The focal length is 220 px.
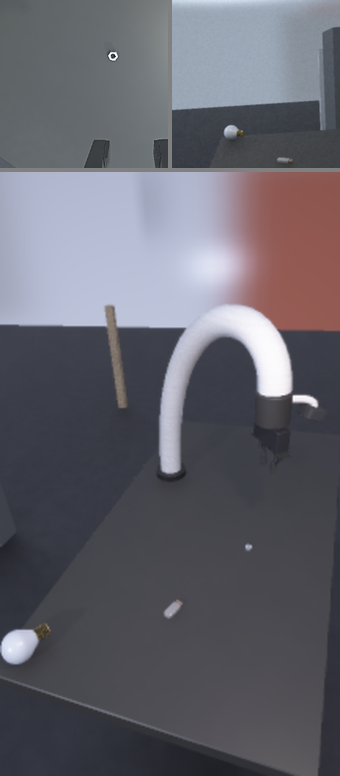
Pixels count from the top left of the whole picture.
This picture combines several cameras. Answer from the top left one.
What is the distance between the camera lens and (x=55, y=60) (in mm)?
363

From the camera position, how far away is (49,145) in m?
0.453

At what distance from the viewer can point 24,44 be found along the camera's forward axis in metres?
0.363

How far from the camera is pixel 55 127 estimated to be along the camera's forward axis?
42.6cm

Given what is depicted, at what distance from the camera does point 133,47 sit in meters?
0.325
